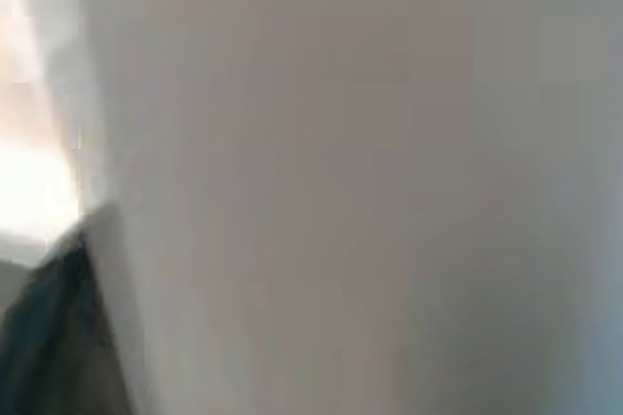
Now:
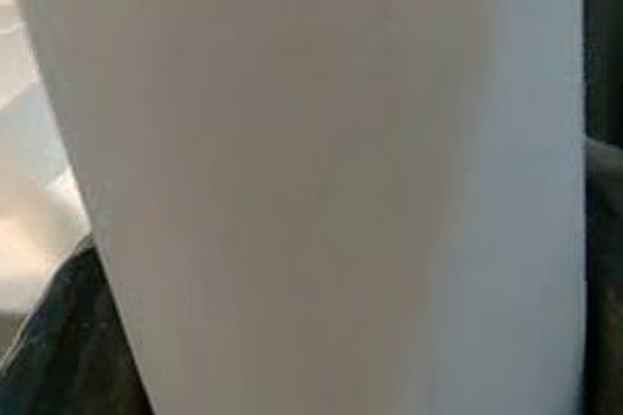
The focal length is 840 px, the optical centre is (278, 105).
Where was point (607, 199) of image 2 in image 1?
on the gripper
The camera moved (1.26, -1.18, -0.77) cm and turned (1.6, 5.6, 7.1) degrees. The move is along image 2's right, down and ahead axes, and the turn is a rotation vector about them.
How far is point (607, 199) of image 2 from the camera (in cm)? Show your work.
In image 1: it moves with the camera, so can't triangulate
Estimated depth ≈ 7.0 cm
